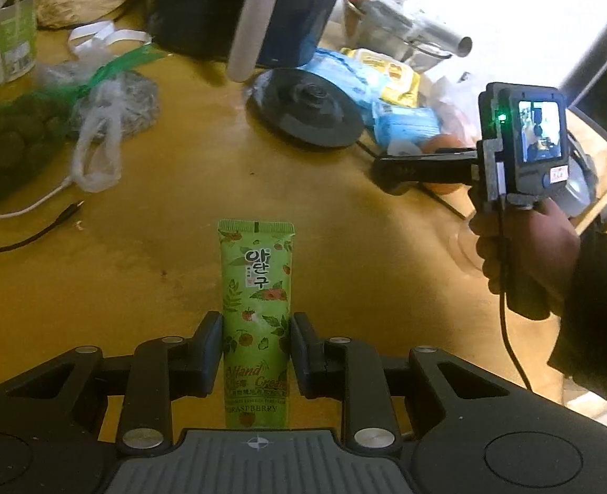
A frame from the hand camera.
Q1. Say the depth of the point at (141, 125).
A1. Roughly 34 cm

Q2. Would the point at (300, 203) be more than 60 cm from the camera in this shot? Reply YES or NO.
A2. NO

Q3. How far apart are the point at (255, 439) and the point at (71, 235) in real space, point to point?
A3. Roughly 28 cm

